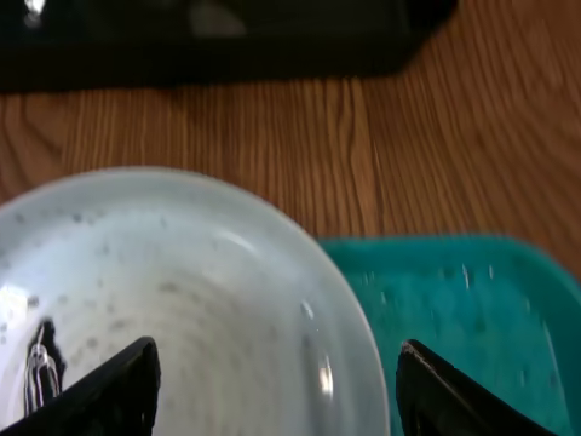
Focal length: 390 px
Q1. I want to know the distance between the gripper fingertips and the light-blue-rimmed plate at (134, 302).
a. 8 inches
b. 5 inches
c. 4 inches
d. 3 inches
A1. c

